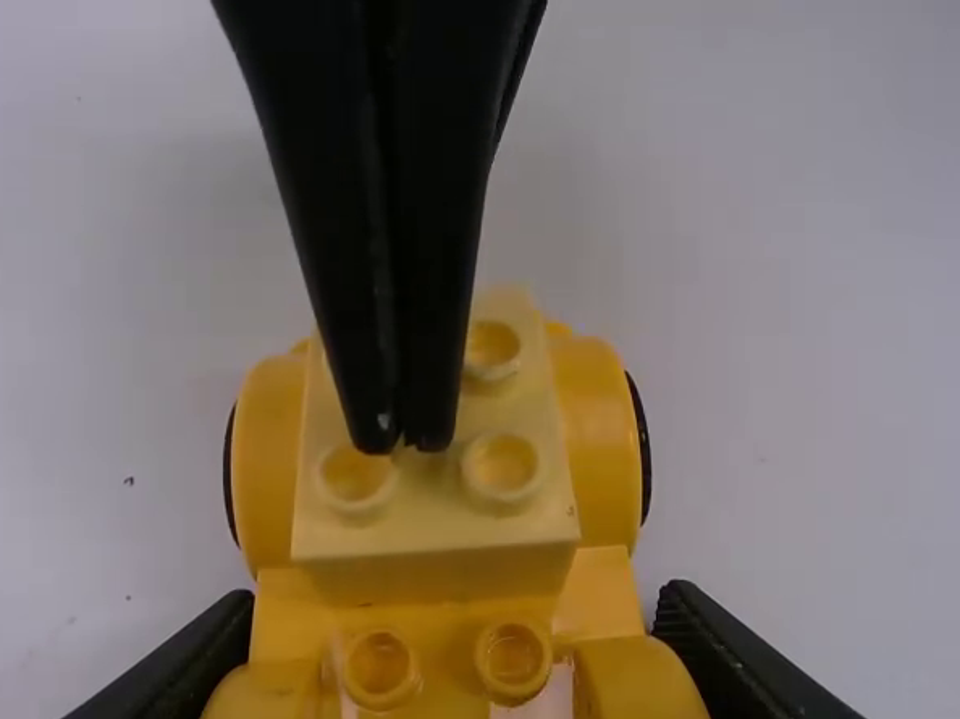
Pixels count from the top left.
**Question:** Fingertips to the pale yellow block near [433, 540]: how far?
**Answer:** Something like 27mm.

